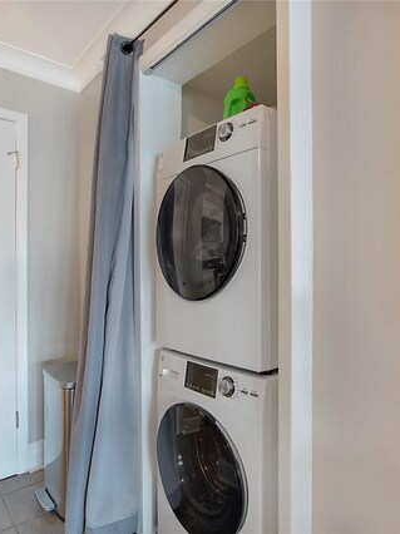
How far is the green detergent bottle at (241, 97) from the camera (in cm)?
144.4
